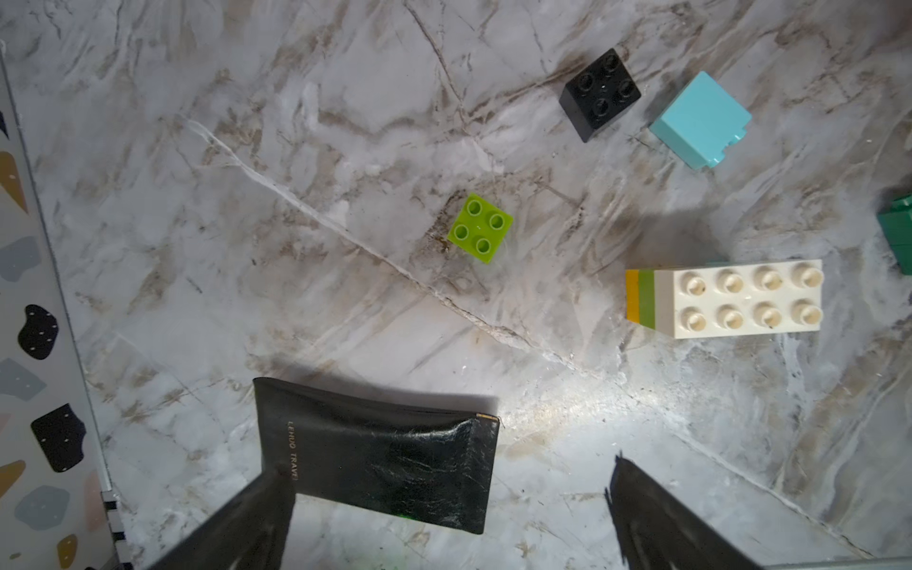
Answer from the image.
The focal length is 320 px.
### Someone told to hand over the right one of the light-blue brick at pixel 700,121 and the lime four-stud brick at pixel 480,229, as seen in this photo, gives the light-blue brick at pixel 700,121. Was that wrong?
No.

### If you stood where the camera is, facing the same way, which way, left or right, would you turn your head to look straight at the white eight-stud brick at pixel 745,299?
Right.

### Counting pixel columns from the left edge, does the light-blue brick at pixel 700,121 sit in a lower-numbered column than the black pouch?
No.

### If one person said the black four-stud brick at pixel 599,93 is left of the black pouch and another said the black pouch is left of the black four-stud brick at pixel 599,93, which claim would be wrong, the second claim or the first claim?
The first claim.

### Suppose you tipped the photo onto its side so its top edge faced right. Which of the white eight-stud brick at pixel 745,299 or the black pouch would sit nearer the left edge?
The black pouch.

